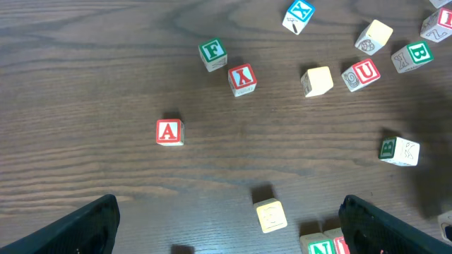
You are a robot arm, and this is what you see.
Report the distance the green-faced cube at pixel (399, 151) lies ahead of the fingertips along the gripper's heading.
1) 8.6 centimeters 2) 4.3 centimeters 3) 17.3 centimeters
3
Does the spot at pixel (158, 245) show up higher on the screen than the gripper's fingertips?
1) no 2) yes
1
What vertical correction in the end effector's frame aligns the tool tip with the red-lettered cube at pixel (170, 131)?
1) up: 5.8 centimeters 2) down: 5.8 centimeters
2
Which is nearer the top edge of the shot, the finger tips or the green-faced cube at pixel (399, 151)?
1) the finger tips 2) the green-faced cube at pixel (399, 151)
2
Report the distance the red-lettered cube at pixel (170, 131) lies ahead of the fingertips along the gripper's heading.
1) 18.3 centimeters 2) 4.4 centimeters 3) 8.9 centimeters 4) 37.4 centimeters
1
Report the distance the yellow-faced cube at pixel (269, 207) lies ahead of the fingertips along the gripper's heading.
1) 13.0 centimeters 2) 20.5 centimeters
1
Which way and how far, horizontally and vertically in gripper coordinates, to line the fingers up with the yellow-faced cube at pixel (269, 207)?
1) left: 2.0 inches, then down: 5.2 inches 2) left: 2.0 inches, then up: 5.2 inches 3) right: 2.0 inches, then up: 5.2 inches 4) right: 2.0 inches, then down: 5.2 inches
4
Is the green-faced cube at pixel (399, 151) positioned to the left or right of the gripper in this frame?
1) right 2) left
1
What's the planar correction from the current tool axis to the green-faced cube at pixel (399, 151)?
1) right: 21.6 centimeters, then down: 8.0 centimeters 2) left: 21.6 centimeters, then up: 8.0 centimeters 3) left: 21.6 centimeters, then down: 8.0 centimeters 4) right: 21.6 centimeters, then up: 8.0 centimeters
1
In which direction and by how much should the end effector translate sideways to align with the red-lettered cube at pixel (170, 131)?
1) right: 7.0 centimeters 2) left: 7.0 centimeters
2
